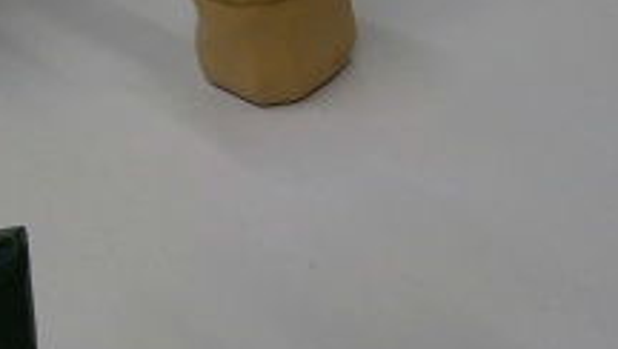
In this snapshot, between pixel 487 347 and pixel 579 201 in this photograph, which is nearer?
pixel 487 347

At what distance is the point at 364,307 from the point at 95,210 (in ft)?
0.41

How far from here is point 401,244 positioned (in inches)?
9.59

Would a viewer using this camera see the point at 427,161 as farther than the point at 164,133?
No

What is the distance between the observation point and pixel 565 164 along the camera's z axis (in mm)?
273

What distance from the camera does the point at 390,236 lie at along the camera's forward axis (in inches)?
9.73

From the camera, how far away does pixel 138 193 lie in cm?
27.3

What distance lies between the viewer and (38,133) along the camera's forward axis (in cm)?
31.2

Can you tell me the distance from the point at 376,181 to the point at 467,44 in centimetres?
12.3

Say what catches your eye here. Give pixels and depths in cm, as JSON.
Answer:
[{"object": "paper bag", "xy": [270, 4], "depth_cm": 28.4}]

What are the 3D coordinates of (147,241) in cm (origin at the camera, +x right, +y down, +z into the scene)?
(-6.7, 2.8, 25.1)

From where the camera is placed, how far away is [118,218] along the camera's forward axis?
0.26m

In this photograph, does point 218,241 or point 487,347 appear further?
point 218,241

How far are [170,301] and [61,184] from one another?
0.09 meters

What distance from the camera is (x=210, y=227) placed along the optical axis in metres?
0.26

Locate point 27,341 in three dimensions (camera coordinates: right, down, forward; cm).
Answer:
(-3.9, 2.3, 8.3)

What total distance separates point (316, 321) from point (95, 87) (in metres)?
0.20

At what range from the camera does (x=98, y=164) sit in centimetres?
29.1
